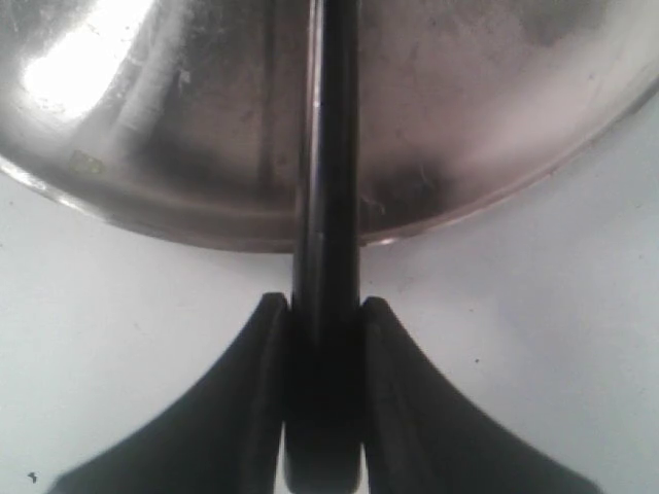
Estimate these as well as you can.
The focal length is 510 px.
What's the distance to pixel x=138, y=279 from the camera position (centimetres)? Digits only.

16.9

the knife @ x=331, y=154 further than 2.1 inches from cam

Yes.

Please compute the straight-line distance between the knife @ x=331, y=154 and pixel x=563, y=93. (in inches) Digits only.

3.3

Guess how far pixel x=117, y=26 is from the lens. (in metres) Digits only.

0.150

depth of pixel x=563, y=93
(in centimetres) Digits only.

15.3

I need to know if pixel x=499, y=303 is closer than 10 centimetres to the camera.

No.

